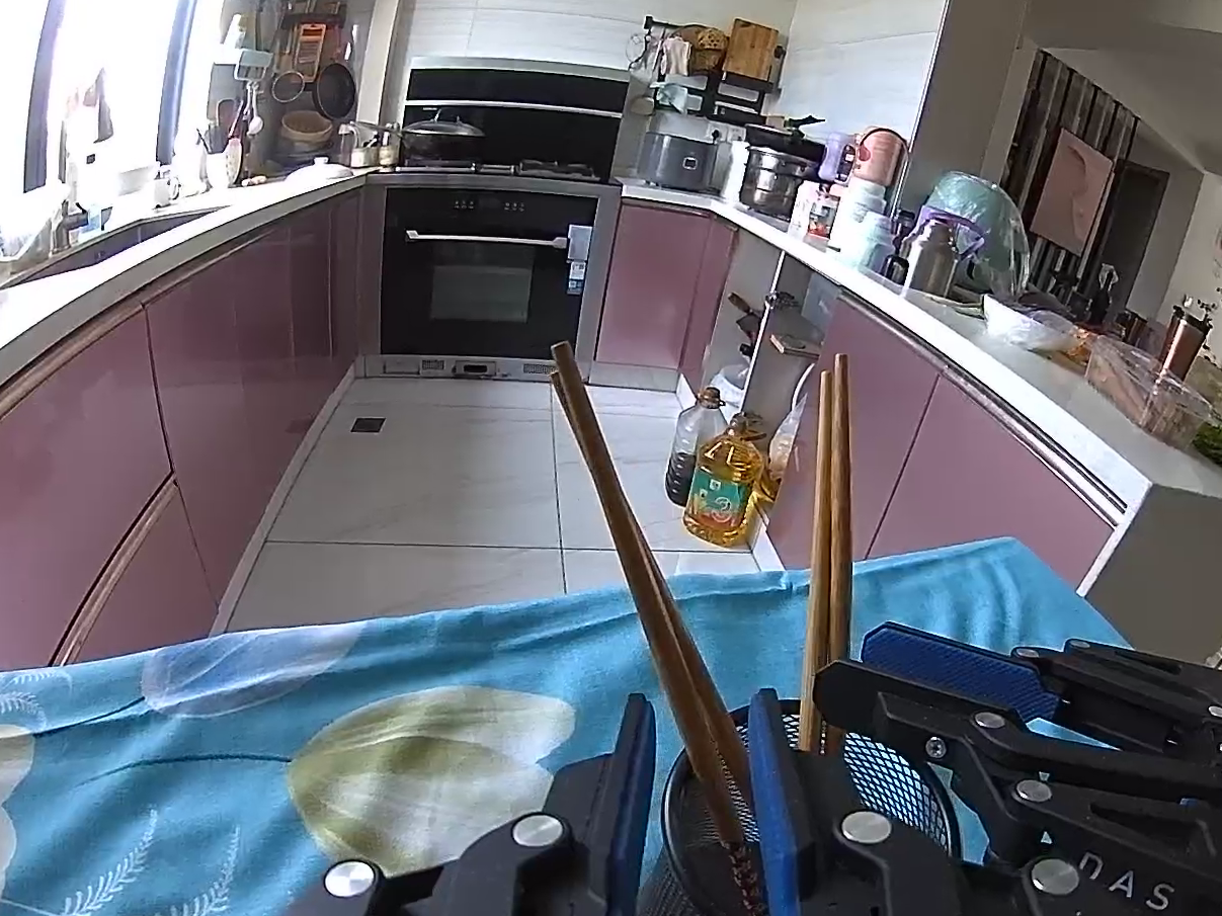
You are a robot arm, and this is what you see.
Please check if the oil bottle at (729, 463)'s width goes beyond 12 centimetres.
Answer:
Yes.
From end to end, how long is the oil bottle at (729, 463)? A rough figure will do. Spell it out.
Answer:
Thirty-six centimetres.
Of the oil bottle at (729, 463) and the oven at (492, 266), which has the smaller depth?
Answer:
The oil bottle.
